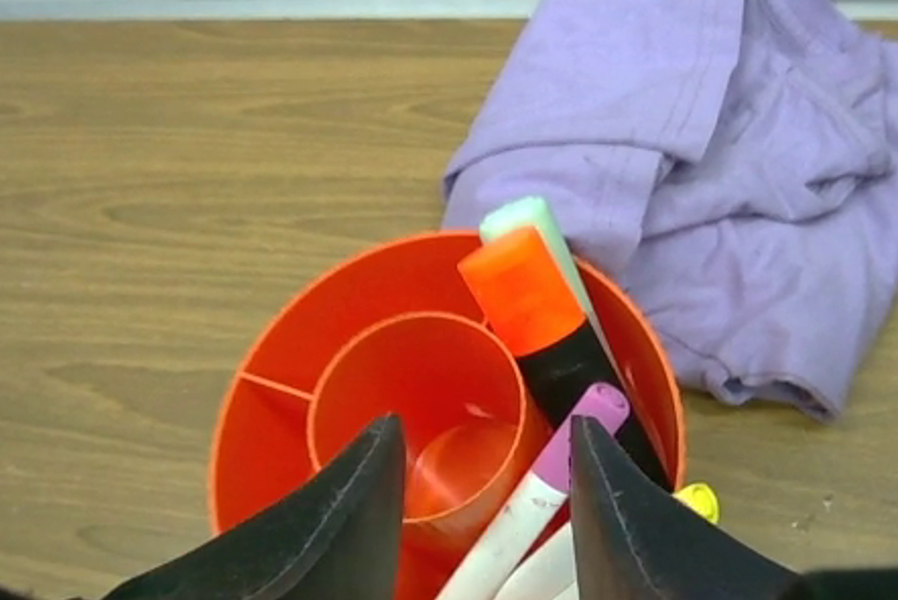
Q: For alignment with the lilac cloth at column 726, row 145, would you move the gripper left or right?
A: Confirmed: right.
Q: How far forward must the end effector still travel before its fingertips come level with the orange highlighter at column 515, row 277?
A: Roughly 8 centimeters ahead of the tips.
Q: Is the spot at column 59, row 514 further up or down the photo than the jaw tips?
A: In the photo, the spot at column 59, row 514 appears further down.
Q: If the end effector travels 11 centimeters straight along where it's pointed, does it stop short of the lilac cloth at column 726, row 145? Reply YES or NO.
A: YES
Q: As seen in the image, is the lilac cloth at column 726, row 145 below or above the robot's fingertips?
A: The lilac cloth at column 726, row 145 appears above the robot's fingertips in the image.
